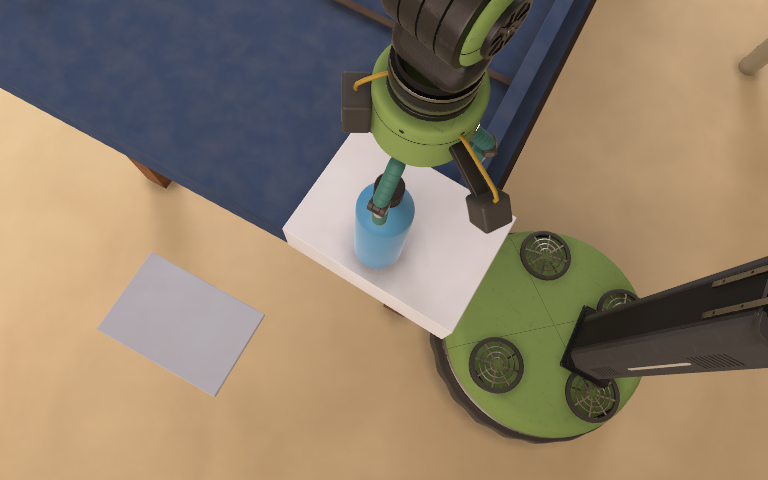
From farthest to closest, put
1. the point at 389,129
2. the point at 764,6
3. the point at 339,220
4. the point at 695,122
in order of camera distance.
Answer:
the point at 764,6 > the point at 695,122 > the point at 339,220 > the point at 389,129

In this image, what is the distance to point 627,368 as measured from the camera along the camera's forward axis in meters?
1.075

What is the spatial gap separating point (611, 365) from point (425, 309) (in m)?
0.619

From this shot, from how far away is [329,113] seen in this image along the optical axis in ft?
2.873

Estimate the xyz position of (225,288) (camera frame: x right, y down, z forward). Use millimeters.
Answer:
(-472, 144, 1525)

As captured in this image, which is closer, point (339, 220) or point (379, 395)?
point (339, 220)

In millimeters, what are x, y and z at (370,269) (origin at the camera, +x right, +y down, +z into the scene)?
(-19, 41, 719)

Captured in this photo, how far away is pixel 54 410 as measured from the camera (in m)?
1.398

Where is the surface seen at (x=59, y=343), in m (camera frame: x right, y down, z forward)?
(-0.918, 0.293, 1.449)

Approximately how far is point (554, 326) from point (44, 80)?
47.54 inches

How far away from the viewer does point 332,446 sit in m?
1.418

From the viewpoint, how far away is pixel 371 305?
1.540 m

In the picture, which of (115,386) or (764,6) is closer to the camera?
(115,386)

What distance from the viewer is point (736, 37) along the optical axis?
1927mm

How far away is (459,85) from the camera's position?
1.005ft

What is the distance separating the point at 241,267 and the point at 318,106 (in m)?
0.803

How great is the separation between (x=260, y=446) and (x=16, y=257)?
912mm

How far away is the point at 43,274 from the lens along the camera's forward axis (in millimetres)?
1502

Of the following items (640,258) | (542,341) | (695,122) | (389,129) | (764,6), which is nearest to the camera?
(389,129)

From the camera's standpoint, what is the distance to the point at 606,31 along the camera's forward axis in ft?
6.215

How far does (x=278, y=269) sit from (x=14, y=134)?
952 mm

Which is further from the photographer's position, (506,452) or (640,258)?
(640,258)

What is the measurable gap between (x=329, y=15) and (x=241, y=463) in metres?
1.150
